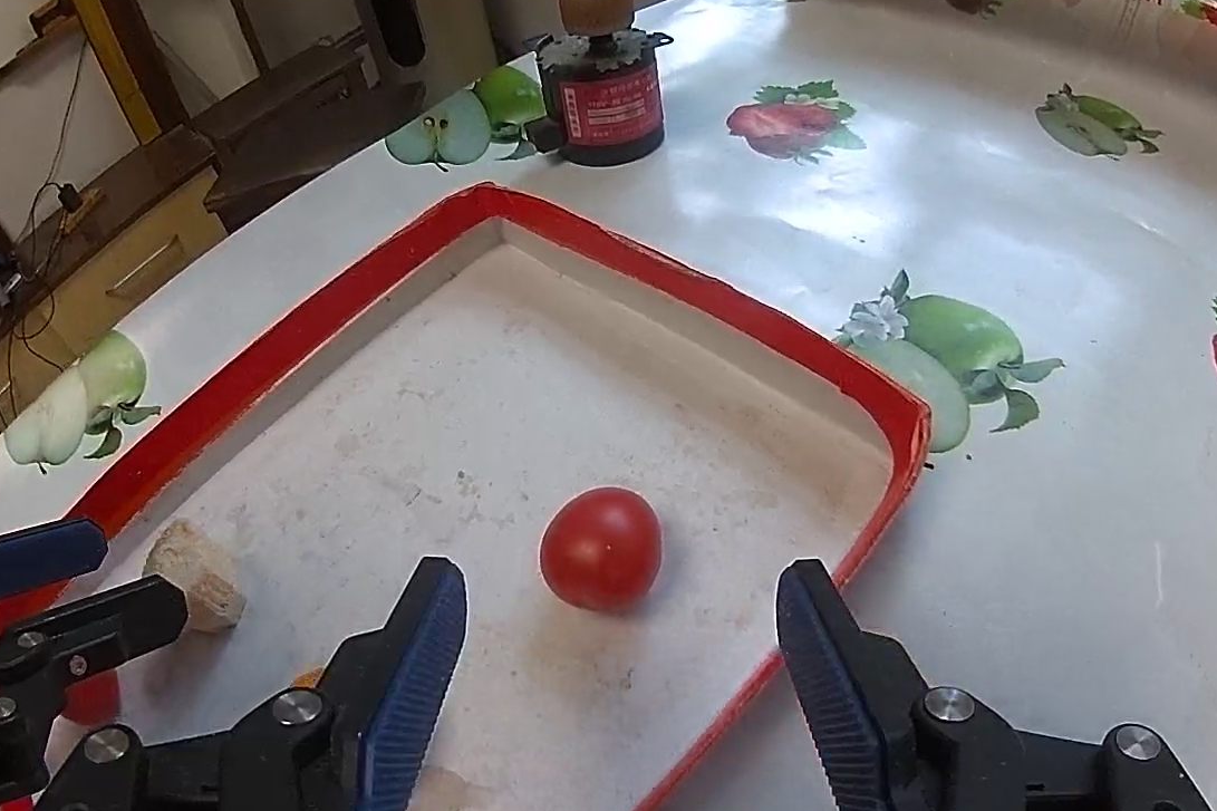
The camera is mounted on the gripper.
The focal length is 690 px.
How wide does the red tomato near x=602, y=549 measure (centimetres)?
around 3.2 cm
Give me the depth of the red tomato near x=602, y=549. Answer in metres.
around 0.168 m
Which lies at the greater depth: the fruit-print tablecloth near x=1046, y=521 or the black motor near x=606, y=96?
the black motor
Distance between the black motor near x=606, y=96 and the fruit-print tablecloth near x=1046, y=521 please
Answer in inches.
around 10.0 in
